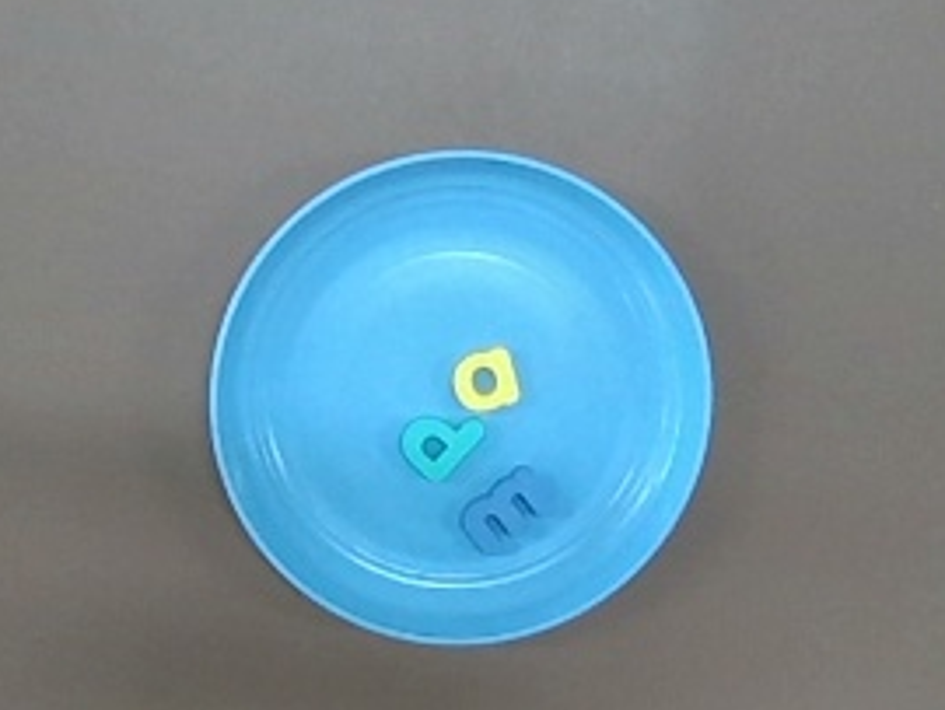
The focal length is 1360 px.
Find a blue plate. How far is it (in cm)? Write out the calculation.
Position in the image: (463, 355)
Endpoints: (211, 396), (712, 396)
Apparent size = 712 - 211 = 501 px
Real size ≈ 19.7 cm
Depth = focal length · real size / apparent size = 1360 · 19.7 / 501 = 53.5 cm
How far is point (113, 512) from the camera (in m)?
0.56
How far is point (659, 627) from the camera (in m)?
0.58
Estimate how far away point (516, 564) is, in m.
0.56
